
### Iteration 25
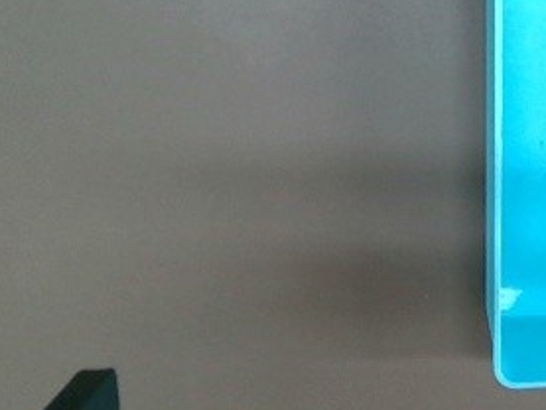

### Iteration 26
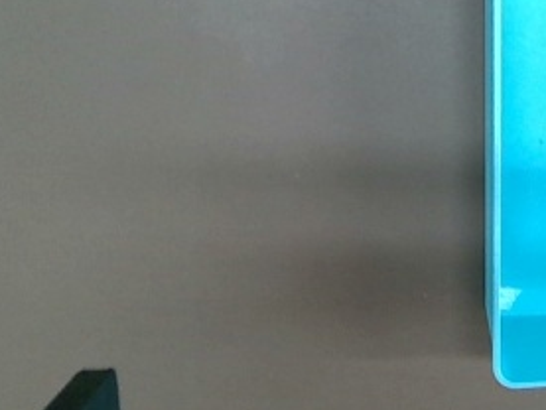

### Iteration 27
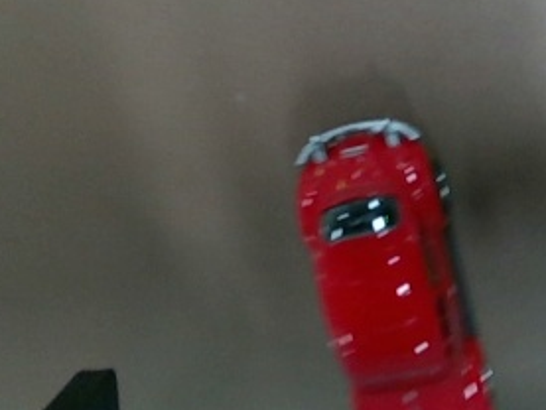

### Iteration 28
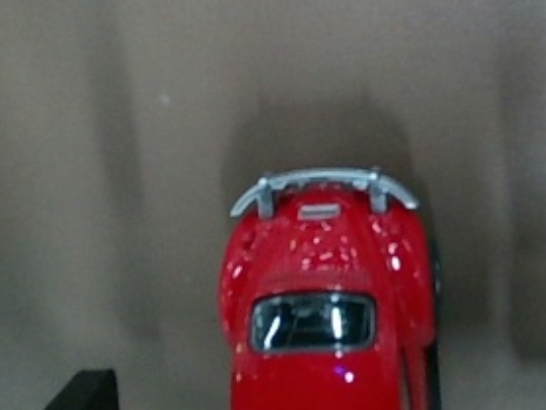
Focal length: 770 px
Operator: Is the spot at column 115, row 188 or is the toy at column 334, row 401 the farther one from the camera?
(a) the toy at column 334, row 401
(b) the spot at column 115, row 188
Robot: (b) the spot at column 115, row 188
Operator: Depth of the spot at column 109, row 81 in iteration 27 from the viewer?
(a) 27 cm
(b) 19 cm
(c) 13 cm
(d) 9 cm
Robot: (a) 27 cm
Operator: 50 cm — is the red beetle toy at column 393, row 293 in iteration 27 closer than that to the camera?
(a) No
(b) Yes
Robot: (b) Yes
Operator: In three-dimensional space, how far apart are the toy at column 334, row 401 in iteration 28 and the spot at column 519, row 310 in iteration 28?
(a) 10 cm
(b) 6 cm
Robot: (b) 6 cm
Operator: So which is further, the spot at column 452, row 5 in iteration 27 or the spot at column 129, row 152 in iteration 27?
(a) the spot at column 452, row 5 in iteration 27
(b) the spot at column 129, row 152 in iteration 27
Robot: (b) the spot at column 129, row 152 in iteration 27
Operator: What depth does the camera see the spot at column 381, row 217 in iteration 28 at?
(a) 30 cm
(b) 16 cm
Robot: (b) 16 cm
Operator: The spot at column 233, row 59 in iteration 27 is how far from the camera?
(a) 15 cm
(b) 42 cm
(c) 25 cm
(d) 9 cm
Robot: (c) 25 cm
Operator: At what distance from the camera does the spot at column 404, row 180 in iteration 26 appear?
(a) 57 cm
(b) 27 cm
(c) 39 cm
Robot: (a) 57 cm
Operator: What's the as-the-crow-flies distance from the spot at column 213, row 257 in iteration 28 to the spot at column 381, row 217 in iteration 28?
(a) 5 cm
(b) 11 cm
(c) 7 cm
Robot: (a) 5 cm
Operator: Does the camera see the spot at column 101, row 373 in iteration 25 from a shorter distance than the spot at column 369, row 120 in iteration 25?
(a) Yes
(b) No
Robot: (a) Yes
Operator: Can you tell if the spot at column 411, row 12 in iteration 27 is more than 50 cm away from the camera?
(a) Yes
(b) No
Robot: (b) No
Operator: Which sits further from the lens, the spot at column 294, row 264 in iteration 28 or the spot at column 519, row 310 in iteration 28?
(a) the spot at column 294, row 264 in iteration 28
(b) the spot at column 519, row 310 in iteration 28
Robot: (b) the spot at column 519, row 310 in iteration 28
